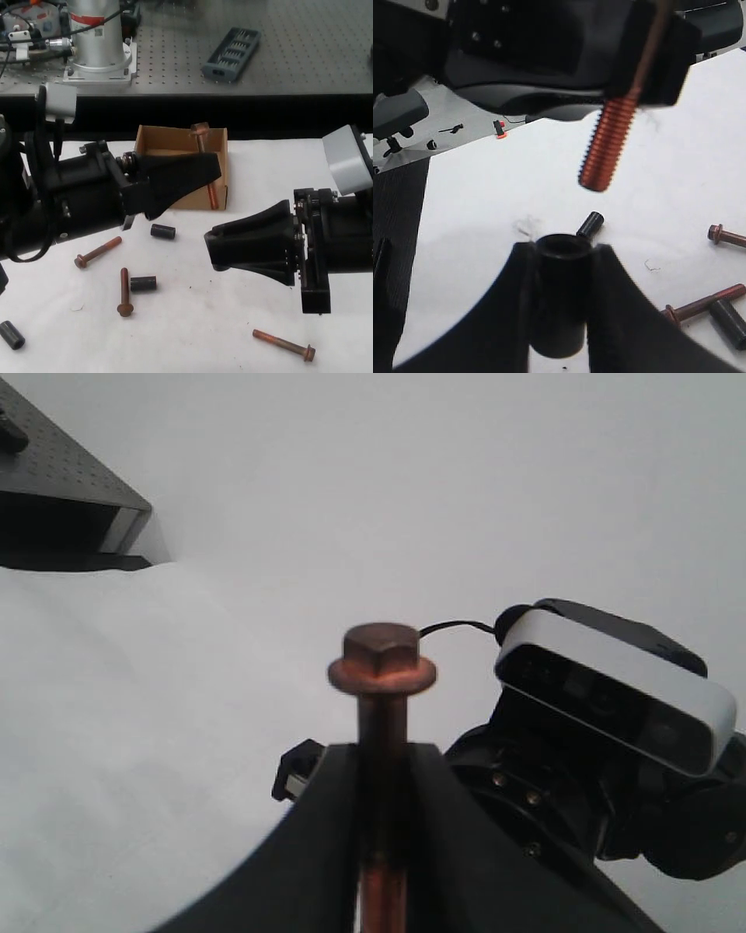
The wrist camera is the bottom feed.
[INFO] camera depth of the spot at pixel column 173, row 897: 15.2in
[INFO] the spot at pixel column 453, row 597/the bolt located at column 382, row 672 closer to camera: the bolt located at column 382, row 672
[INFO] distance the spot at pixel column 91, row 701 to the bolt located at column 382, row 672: 18.5in
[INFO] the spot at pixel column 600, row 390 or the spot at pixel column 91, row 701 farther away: the spot at pixel column 600, row 390
